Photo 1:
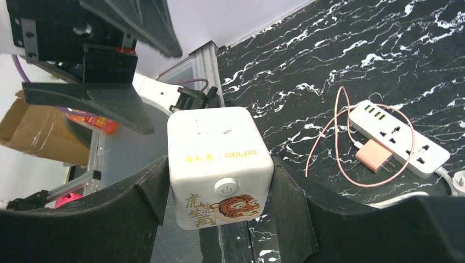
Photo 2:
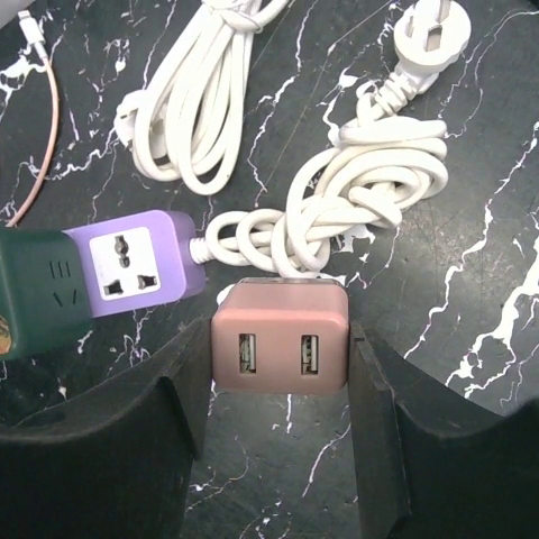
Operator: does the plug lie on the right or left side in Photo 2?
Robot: left
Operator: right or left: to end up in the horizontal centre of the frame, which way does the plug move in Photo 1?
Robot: left
